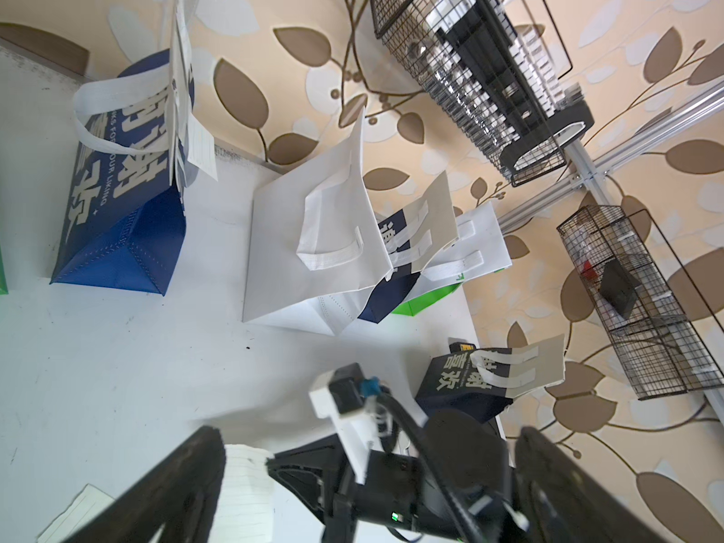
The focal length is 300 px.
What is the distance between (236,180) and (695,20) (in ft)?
2.696

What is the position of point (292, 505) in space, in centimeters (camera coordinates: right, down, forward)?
(-8.6, 27.4, 38.2)

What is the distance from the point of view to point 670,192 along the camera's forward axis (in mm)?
657

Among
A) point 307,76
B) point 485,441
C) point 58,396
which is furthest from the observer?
point 307,76

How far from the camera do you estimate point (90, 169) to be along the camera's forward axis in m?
0.314

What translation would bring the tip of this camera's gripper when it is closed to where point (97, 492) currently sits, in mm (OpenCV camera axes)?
(-244, 139, 188)

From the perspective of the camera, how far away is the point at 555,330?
2.567 ft

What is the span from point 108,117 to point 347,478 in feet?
1.366

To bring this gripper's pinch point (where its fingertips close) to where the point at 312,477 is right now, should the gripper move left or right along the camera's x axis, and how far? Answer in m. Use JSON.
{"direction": "left", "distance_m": 0.052}

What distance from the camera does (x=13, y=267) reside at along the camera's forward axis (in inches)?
12.17

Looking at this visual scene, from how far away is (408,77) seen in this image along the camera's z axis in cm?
51.6

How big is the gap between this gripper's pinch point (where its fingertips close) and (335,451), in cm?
24.8

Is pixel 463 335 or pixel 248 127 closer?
pixel 248 127

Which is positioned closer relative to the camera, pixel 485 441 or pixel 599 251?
pixel 485 441

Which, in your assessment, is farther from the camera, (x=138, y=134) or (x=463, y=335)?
(x=463, y=335)

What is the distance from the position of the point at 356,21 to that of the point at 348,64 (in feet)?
0.191

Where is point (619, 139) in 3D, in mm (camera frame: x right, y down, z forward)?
(620, -298, 712)

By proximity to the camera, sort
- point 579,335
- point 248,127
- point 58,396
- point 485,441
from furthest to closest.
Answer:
point 579,335
point 248,127
point 58,396
point 485,441

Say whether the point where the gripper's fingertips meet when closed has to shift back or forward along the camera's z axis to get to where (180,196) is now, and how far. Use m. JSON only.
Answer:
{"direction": "forward", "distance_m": 0.162}

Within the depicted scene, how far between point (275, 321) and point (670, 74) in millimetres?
864

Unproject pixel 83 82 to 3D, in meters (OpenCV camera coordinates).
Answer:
(-0.389, -0.248, 0.433)

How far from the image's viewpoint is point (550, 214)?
0.847m

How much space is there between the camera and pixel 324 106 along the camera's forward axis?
0.539m

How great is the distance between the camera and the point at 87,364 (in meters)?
0.314

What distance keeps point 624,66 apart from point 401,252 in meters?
0.546

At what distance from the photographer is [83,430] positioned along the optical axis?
29.4 centimetres

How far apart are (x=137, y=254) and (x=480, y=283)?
892 millimetres
